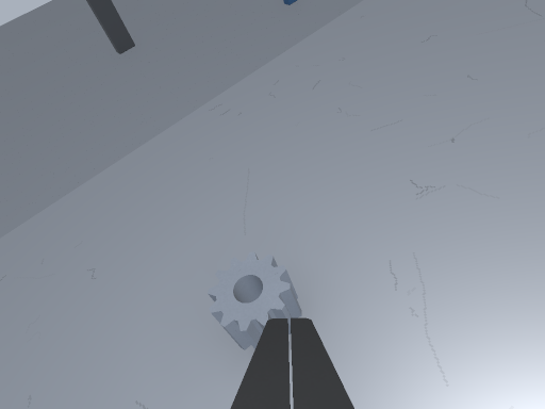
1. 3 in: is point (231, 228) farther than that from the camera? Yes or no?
Yes.
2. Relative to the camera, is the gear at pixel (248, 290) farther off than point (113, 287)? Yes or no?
No.
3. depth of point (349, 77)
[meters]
Around 0.234 m.
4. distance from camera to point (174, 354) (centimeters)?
Around 14.4 cm.
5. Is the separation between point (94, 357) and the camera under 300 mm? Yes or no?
Yes.
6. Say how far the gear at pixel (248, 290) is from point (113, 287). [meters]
Around 0.073 m.
